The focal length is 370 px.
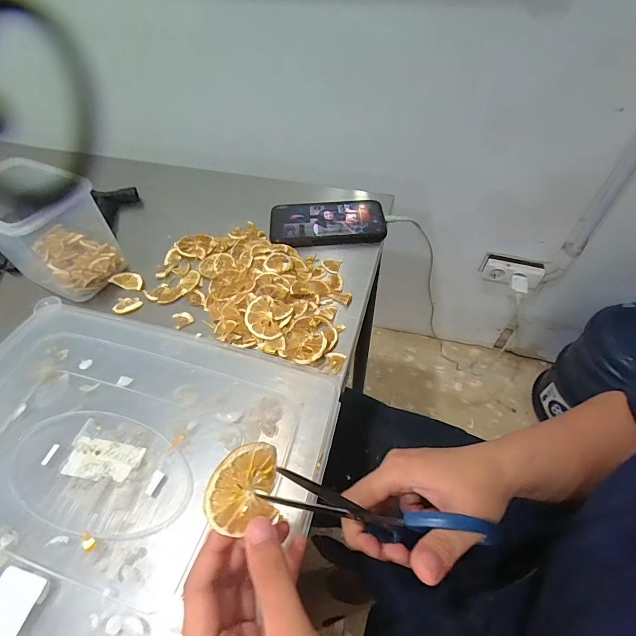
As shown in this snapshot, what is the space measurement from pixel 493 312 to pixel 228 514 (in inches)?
43.49

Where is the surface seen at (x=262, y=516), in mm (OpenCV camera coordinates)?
(-32, 112, 209)

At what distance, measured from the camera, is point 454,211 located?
928mm

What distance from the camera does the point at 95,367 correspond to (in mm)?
366

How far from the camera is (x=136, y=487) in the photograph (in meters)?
0.300

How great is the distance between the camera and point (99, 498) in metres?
0.293

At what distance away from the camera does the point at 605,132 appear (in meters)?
0.715

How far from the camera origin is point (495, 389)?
1135mm

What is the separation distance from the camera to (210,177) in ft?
1.873

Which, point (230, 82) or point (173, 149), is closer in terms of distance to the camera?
point (230, 82)

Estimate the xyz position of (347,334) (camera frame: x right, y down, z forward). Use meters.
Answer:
(0.031, 0.018, 0.393)

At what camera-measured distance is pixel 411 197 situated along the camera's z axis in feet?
3.081

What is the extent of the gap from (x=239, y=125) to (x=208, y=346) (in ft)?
2.756

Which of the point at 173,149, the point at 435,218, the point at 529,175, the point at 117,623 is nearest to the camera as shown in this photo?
the point at 117,623

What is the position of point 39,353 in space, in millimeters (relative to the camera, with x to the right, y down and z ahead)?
(-285, 36, 379)

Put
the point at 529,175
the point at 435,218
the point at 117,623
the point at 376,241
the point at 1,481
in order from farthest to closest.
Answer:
the point at 435,218
the point at 529,175
the point at 376,241
the point at 1,481
the point at 117,623

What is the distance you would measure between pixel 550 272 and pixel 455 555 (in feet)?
3.090

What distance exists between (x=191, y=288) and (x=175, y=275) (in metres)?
0.037

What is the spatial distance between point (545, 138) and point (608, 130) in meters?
0.112

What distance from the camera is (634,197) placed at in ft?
2.543

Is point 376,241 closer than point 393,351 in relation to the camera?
Yes

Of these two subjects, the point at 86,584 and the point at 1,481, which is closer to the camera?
the point at 86,584

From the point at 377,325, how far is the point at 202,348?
956 mm
